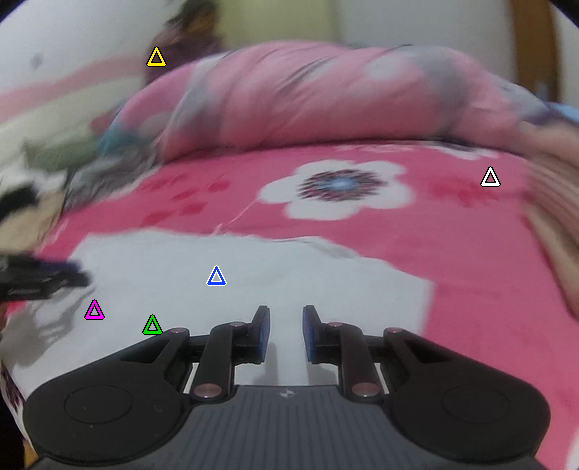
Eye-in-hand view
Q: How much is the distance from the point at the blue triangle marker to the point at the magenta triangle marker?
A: 146 millimeters
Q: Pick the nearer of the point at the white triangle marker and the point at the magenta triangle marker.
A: the point at the magenta triangle marker
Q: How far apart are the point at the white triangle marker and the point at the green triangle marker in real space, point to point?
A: 604 millimeters
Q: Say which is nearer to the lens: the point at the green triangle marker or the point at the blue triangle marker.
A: the point at the green triangle marker
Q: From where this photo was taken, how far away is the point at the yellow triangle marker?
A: 776 millimeters
